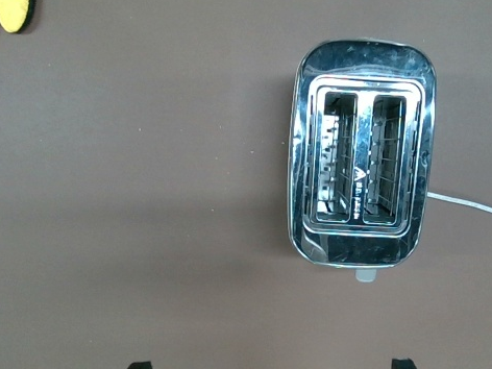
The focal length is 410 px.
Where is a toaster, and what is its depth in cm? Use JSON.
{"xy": [362, 183], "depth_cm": 44.2}
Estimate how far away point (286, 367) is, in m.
0.679
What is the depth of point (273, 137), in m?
0.610
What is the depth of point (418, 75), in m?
0.421
